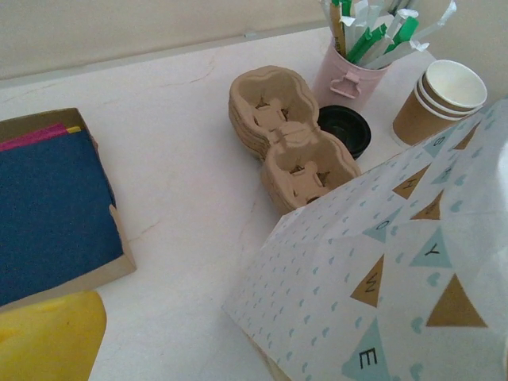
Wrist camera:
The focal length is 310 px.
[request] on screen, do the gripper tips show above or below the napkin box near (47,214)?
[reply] below
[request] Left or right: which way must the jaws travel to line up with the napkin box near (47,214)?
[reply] left
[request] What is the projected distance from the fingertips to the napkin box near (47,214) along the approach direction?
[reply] roughly 23.5 centimetres
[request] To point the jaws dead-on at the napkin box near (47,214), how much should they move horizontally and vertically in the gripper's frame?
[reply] left 24.0 centimetres, down 10.6 centimetres
